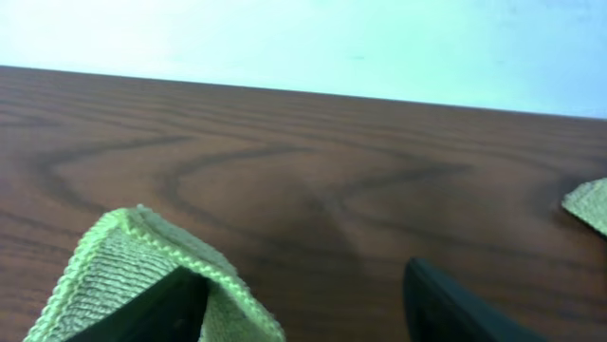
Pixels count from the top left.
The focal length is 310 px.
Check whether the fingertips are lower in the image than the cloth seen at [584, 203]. yes
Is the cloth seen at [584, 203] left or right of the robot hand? right
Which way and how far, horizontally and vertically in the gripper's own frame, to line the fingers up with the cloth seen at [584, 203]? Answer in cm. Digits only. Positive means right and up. (16.4, -2.0)
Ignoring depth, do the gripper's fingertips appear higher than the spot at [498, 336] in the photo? yes
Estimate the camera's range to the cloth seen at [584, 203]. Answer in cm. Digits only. 17.7
